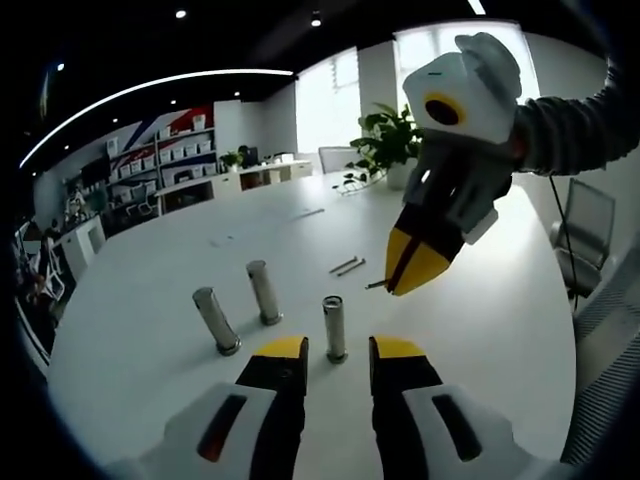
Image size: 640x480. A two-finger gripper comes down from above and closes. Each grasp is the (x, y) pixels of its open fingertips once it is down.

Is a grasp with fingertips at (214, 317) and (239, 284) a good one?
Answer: No

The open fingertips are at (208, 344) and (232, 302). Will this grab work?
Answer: Yes

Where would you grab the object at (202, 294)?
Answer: [[195, 330], [235, 311]]

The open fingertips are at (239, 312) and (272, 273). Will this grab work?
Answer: Yes

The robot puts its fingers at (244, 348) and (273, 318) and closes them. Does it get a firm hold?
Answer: No

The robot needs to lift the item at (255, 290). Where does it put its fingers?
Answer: [[243, 297], [283, 287]]

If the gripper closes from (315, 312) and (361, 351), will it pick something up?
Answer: Yes

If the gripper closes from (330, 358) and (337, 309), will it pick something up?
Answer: Yes

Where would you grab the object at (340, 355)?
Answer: [[311, 332], [358, 330]]

